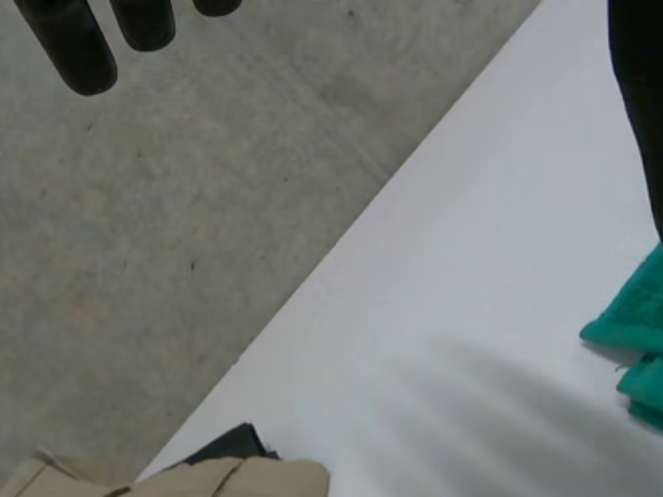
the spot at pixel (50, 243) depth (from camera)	23.4 inches.
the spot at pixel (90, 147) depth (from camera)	23.5 inches.
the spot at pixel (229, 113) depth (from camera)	25.0 inches.
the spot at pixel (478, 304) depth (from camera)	15.3 inches.
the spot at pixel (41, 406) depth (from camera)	24.1 inches.
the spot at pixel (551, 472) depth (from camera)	10.4 inches.
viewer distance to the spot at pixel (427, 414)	13.9 inches.
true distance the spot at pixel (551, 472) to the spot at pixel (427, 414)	3.8 inches.
